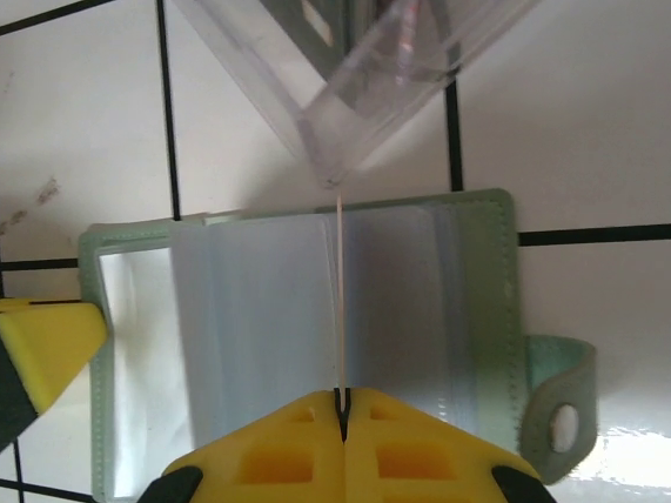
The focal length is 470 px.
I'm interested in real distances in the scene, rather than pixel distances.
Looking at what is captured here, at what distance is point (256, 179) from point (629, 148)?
0.358 ft

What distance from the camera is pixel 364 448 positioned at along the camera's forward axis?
6.9 centimetres

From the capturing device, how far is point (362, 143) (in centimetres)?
14.3

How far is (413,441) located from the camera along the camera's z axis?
0.071 m

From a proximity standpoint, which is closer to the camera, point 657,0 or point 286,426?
point 286,426

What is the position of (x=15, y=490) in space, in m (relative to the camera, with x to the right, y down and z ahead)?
(-0.146, 0.109, 0.211)

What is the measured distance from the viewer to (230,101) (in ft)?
0.518

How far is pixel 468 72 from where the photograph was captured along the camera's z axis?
0.429 ft

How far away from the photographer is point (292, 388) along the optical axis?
0.148 m

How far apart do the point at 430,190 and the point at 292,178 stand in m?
0.045

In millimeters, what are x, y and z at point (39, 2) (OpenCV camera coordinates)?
(-120, -101, 185)

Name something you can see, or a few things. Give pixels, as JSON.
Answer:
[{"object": "thin pale credit card", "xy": [341, 301]}, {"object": "clear plastic box", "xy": [359, 55]}]

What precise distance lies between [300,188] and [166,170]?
0.054m

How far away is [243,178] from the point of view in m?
0.158

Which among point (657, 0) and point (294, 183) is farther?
point (294, 183)

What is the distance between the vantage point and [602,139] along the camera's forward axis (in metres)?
0.121

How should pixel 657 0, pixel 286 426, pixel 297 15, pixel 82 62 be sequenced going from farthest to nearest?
pixel 82 62 → pixel 297 15 → pixel 657 0 → pixel 286 426

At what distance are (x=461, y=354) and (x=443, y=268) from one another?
0.98 inches
